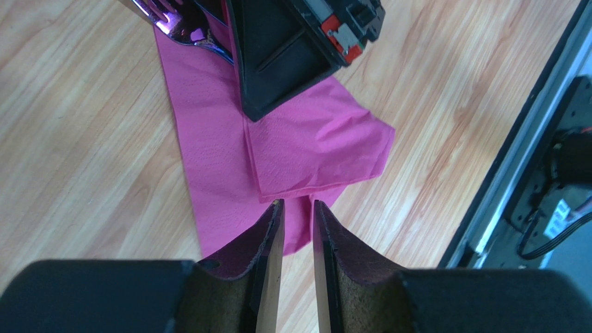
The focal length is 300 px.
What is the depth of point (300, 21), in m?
0.130
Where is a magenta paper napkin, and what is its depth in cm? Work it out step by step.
Location: (290, 157)
Opposite edges: (180, 150), (367, 110)
Size in the image = √((367 - 180)² + (150 - 110)²) = 191 px
Actual size ≈ 14.2 cm
Depth = focal length × actual size / size in the image = 300 × 14.2 / 191 = 22.3 cm
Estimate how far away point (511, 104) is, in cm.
31.6
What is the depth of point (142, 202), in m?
0.184
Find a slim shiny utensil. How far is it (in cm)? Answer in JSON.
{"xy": [175, 15], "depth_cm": 17.7}
